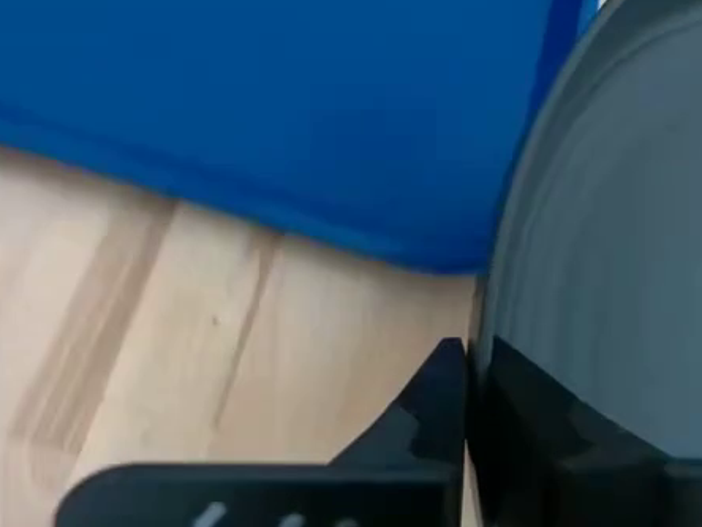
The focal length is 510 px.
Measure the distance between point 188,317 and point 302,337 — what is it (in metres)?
0.05

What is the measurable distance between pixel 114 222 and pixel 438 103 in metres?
0.16

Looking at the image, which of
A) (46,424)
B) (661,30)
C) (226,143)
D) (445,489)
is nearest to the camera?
(445,489)

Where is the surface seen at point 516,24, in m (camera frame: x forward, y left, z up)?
(0.276, -0.092, 0.133)

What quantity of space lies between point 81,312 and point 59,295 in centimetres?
1.1

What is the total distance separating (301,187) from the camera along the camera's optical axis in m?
0.24

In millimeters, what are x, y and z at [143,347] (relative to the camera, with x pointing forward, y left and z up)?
(219, 84, -34)

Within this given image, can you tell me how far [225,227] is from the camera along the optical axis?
234 mm

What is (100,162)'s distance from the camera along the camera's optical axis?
0.21 m

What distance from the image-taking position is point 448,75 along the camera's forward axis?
26.4cm

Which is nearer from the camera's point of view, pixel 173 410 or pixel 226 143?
pixel 173 410

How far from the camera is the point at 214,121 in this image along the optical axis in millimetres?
244

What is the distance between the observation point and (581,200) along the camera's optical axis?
115 millimetres

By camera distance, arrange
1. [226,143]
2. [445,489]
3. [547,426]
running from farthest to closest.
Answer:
[226,143], [547,426], [445,489]

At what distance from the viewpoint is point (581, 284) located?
0.12 metres

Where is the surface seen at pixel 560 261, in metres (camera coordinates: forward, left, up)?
(0.114, -0.049, 0.000)

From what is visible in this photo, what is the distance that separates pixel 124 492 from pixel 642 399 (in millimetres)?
123

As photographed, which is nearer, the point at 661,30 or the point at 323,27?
the point at 661,30

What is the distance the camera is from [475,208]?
0.820 ft

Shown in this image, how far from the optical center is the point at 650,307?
120 millimetres

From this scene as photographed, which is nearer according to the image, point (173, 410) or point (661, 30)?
point (661, 30)

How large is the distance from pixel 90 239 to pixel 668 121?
217 millimetres

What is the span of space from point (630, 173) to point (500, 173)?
0.461ft
